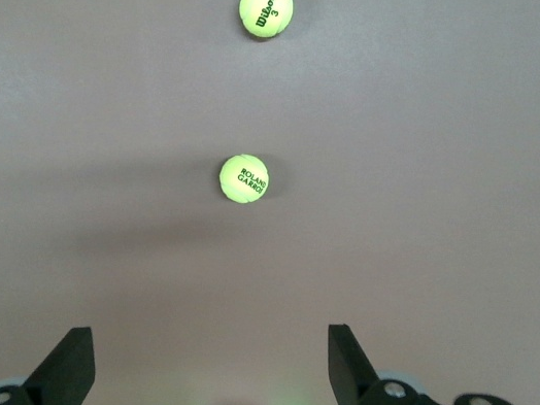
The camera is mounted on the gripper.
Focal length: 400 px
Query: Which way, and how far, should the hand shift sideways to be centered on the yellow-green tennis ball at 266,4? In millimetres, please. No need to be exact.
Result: 50 millimeters to the right
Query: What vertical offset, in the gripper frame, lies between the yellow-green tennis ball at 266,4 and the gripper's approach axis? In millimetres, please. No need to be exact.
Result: 244 millimeters up
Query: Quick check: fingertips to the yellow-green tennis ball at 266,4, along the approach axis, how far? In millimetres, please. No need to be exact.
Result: 354 millimeters
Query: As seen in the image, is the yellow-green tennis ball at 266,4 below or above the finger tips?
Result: above
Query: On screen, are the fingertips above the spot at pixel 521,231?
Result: no
